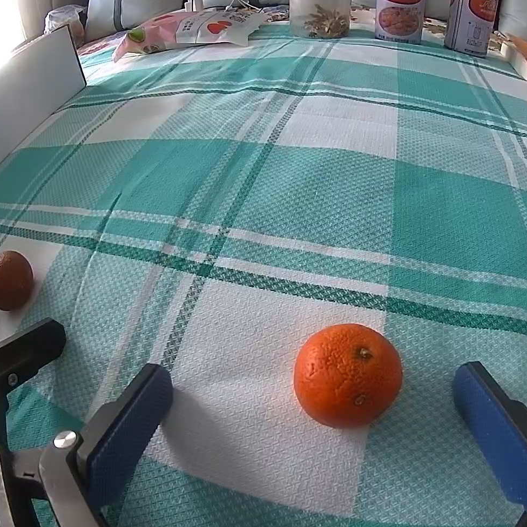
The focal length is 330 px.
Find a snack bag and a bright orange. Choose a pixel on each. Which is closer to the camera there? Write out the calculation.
Snack bag: pixel (193, 30), depth ≈ 33.0 cm
Bright orange: pixel (348, 374), depth ≈ 8.6 cm
Comparison: 8.6 < 33.0
Closer to the camera: bright orange
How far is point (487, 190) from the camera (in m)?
0.167
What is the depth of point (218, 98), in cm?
23.7
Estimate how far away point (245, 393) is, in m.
0.106
